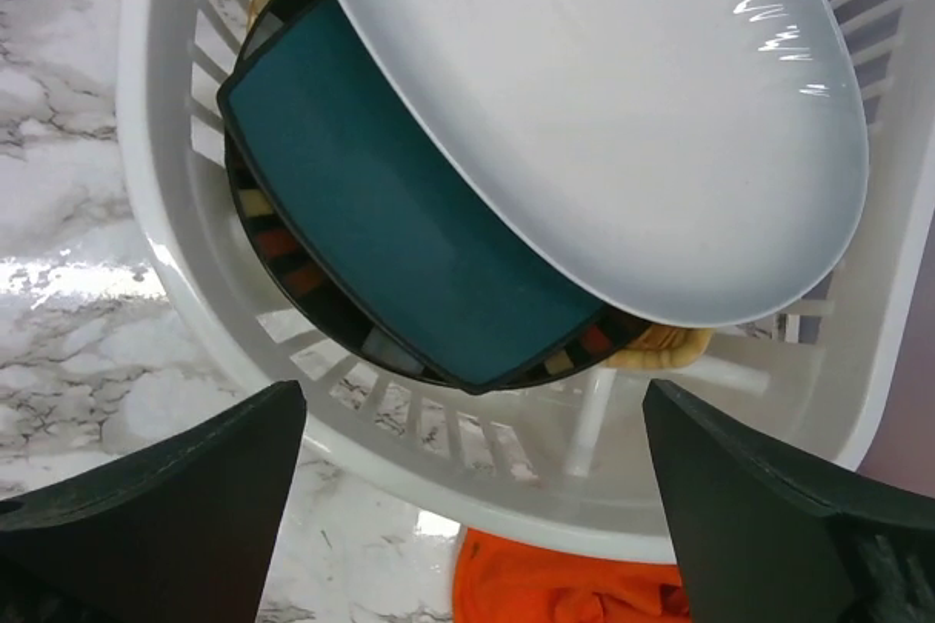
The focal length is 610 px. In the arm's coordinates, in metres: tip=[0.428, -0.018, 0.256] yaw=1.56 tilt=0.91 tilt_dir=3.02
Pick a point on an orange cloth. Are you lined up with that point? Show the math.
Orange cloth: pixel (545, 616)
Going straight down, the gripper lands at: (446, 371)
Offset right in the image ≈ 0.066 m
Offset up in the image ≈ -0.156 m
Image right, in the arm's axes = (cos(yaw), sin(yaw)) = (cos(1.56), sin(1.56)) = (0.011, 1.000)
Image up, in the arm's axes = (-sin(yaw), cos(yaw)) = (-1.000, 0.011)
Move = offset right × image right + offset up × image up = 0.066 × (0.011, 1.000) + (-0.156) × (-1.000, 0.011) = (0.157, 0.064) m
Goal = tip + move = (0.428, -0.018) + (0.157, 0.064) = (0.585, 0.046) m
Distance to move = √(0.157² + 0.064²) = 0.170 m
Lined up (within 0.02 m)? 0.170 ≥ 0.02, so no
